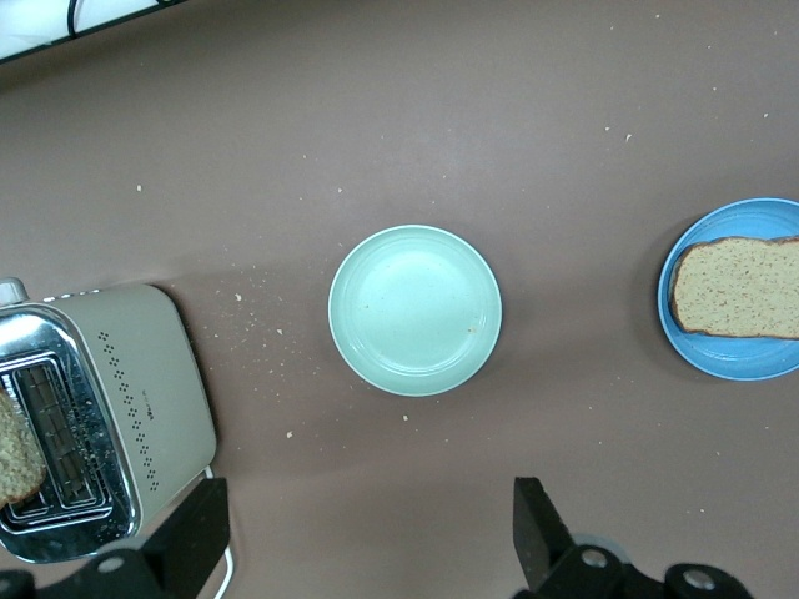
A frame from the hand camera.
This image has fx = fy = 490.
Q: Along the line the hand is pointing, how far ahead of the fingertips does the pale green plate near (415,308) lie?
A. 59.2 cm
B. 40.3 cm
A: B
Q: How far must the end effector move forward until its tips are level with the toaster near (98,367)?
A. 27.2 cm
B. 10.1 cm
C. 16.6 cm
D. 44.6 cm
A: A
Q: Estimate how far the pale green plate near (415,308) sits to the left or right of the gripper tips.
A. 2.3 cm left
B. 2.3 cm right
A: B
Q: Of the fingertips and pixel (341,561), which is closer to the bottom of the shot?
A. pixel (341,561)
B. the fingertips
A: A
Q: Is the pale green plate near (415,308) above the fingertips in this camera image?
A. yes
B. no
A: A
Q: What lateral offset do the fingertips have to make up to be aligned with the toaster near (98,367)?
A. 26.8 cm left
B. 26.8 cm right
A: A
